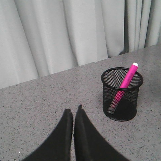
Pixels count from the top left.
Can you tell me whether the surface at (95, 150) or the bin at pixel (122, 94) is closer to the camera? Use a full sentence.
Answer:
Depth-wise, of the surface at (95, 150) and the bin at pixel (122, 94), the nearer is the surface at (95, 150).
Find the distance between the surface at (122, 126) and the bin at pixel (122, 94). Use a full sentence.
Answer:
The bin at pixel (122, 94) lies at a distance from the surface at (122, 126) of about 8.1 centimetres.
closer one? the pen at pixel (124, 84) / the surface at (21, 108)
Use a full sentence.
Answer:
Comparing how far the pen at pixel (124, 84) and the surface at (21, 108) are from the camera, the nearer is the pen at pixel (124, 84).
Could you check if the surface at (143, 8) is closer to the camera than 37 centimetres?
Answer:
No.
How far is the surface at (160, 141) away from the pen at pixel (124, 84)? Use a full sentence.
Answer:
The segment joining the surface at (160, 141) and the pen at pixel (124, 84) has a length of 13.0 centimetres.
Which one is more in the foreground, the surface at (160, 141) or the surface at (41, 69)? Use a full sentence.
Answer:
When the surface at (160, 141) and the surface at (41, 69) are compared by distance to the camera, the closer is the surface at (160, 141).
